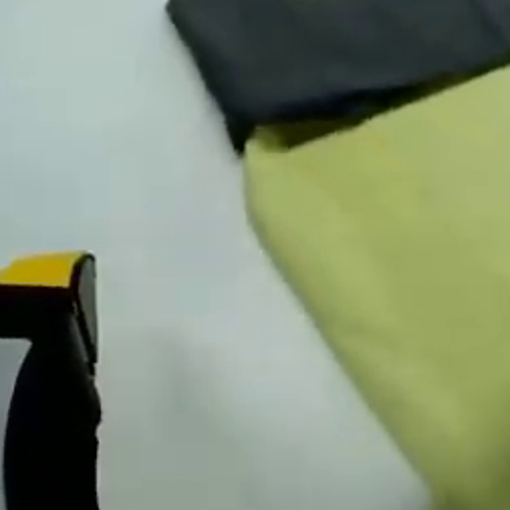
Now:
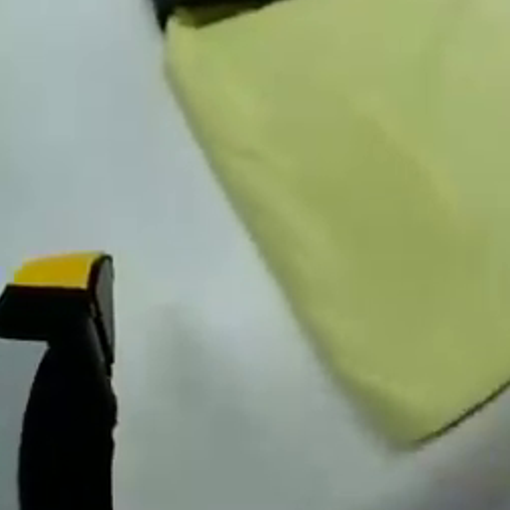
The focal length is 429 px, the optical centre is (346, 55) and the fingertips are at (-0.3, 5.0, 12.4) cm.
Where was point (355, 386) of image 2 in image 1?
out of view
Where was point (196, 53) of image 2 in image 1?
[287, 189]
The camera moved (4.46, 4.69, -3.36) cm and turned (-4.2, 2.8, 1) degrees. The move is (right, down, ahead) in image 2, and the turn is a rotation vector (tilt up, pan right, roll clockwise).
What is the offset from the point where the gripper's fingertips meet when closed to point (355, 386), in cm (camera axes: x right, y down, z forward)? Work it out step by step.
Same point in image 1: out of view, so can't triangulate
Depth ~ 10.9 cm
Right of the camera ~ 0.3 cm
Down from the camera ~ 10.8 cm
From the fingertips = (right, down, depth) - fingertips = (0.3, 10.8, 10.9) - (-0.3, 5.0, 12.4) = (0.6, 5.8, -1.5) cm
Would closing now pinch that exact spot? no
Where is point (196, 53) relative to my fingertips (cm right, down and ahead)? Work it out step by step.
Same point in image 1: (287, 189)
Lens distortion: small
With the camera's turn undone = (287, 189) rotated by (4.2, -2.8, -1) degrees = (269, 157)
Disparity in y = 157 - 53 = 104 px
Pixels from centre = 157 - 55 = 102 px
Depth = (focal length * move down - pixels from centre * move ahead) / disparity = (429 * 4.69 - 102 * (-3.36)) / 104 = (2012.01 - (-342.72)) / 104 = 2354.73 / 104 = 22.6 cm
Right of the camera ~ -8.3 cm
Down from the camera ~ -0.1 cm
From the fingertips = (right, down, depth) - fingertips = (-8.3, -0.1, 22.6) - (-0.3, 5.0, 12.4) = (-8.0, -5.1, 10.2) cm
Would closing now pinch that exact spot? no
